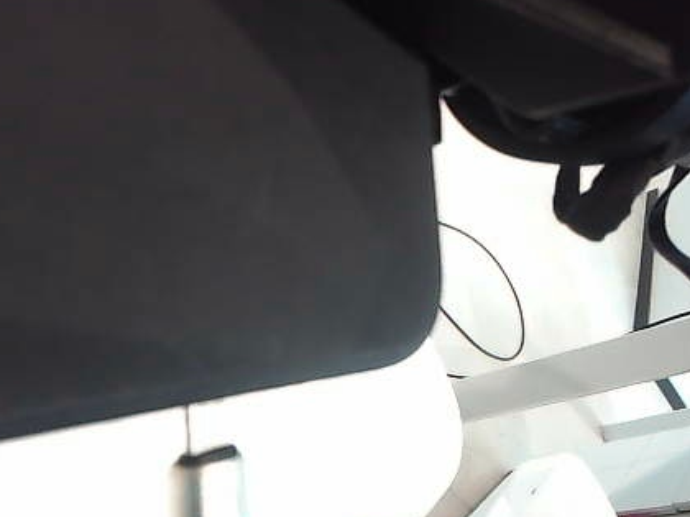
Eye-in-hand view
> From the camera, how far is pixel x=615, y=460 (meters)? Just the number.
1.717
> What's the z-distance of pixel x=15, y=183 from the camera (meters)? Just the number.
0.069
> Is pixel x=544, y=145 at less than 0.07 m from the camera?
no
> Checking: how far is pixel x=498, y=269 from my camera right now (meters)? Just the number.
2.115
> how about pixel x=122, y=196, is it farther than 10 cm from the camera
no
